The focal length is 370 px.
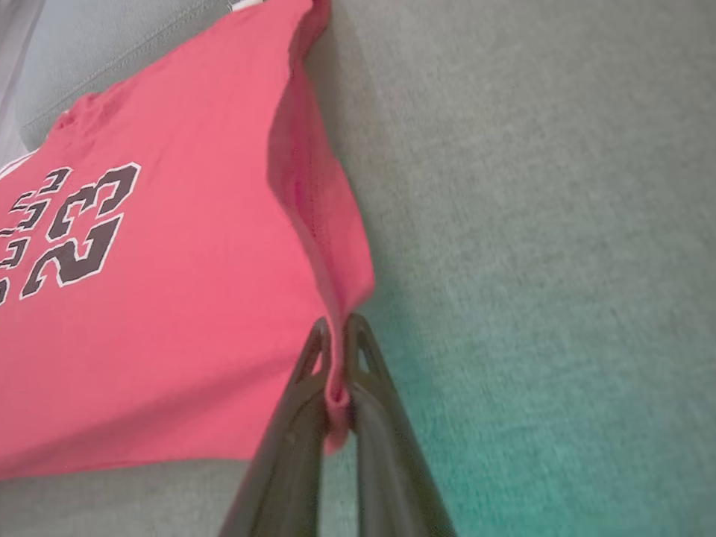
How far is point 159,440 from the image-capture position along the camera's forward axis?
5.27 inches

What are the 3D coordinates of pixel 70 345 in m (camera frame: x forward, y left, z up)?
(0.160, 0.135, -0.036)

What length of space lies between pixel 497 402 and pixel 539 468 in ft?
0.072

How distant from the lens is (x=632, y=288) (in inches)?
4.71

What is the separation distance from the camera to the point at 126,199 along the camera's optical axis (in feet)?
0.664

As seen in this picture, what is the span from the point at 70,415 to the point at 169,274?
0.234 ft

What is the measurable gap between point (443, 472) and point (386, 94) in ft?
0.537

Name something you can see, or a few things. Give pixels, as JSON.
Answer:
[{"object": "red hem", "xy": [335, 298]}]

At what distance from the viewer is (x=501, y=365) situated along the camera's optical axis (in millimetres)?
122

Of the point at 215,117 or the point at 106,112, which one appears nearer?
the point at 215,117

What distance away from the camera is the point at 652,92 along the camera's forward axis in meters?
0.142

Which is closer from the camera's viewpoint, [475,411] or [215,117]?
[475,411]

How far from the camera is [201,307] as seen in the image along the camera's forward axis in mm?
148

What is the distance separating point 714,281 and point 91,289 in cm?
25.0

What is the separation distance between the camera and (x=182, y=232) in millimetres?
171

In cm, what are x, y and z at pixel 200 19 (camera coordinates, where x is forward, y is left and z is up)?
(40.9, 17.3, 27.4)

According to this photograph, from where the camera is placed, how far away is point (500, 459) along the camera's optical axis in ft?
0.368

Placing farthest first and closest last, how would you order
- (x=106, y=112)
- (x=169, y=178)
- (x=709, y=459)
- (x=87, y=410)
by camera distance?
(x=106, y=112)
(x=169, y=178)
(x=87, y=410)
(x=709, y=459)
